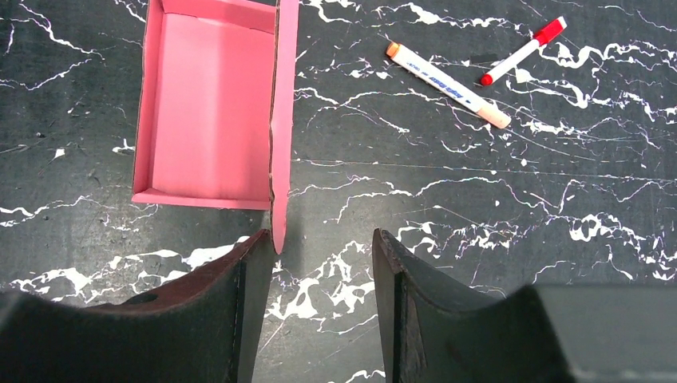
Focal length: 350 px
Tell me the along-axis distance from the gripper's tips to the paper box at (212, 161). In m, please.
Approx. 0.077 m.
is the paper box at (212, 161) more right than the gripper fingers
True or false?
false
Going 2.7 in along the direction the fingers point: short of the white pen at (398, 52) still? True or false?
true
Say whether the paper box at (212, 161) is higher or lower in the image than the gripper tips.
In the image, the paper box at (212, 161) appears higher than the gripper tips.
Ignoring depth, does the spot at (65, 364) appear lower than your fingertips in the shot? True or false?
True.
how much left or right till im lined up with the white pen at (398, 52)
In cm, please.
Close to 5.5 cm to the right.
